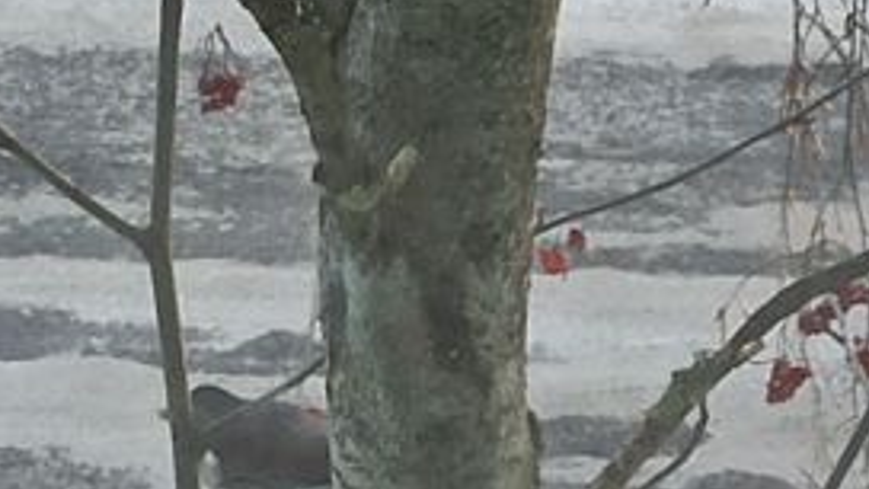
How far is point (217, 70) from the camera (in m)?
3.625
